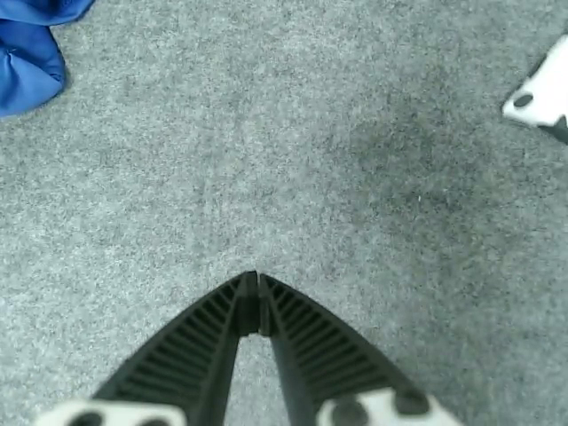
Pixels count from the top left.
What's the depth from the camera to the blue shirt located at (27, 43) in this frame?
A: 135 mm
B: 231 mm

B: 231 mm

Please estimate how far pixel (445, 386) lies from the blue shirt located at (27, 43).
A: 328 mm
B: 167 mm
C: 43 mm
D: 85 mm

A: 328 mm

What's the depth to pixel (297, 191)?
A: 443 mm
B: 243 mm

B: 243 mm

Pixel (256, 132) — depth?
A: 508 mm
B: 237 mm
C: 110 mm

B: 237 mm

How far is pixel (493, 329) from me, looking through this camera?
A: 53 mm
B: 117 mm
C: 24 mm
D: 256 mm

D: 256 mm

